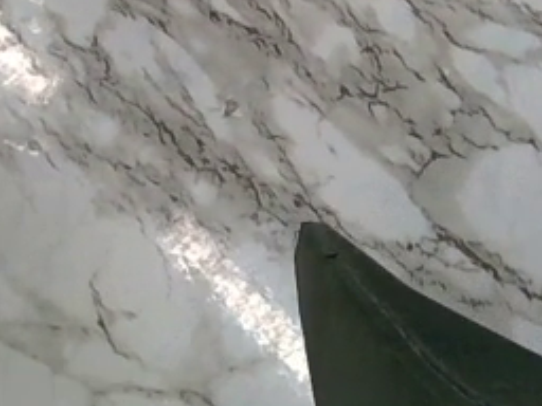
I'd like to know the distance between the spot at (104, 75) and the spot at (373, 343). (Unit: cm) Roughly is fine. around 21 centimeters
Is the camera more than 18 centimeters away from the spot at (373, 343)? no
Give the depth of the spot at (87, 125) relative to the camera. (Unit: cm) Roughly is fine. around 28 centimeters
